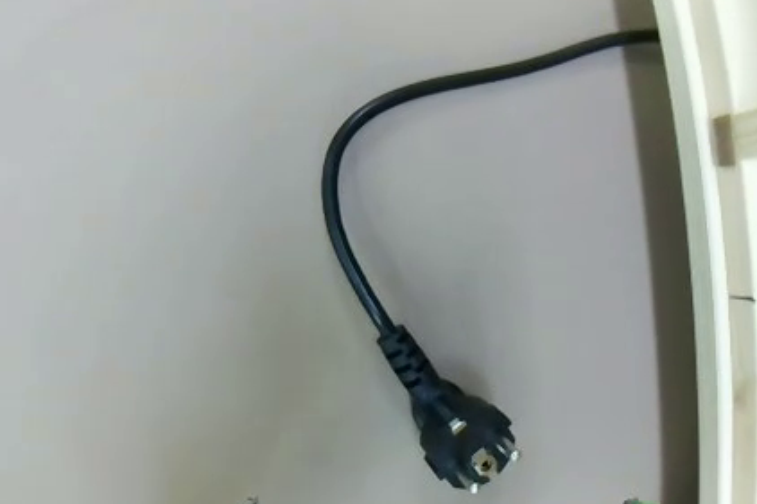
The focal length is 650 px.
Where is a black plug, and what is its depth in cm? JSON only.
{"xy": [465, 434], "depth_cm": 24.2}
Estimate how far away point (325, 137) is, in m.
0.25
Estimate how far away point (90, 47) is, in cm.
22.7
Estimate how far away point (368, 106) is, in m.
0.25
